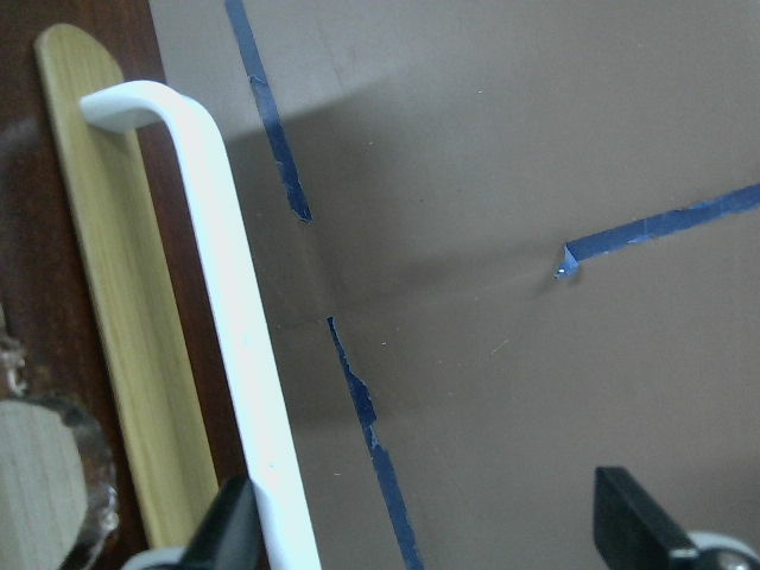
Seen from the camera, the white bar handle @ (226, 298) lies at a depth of 13.3 cm.
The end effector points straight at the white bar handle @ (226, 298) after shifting 5.0 cm to the left and 5.8 cm up.
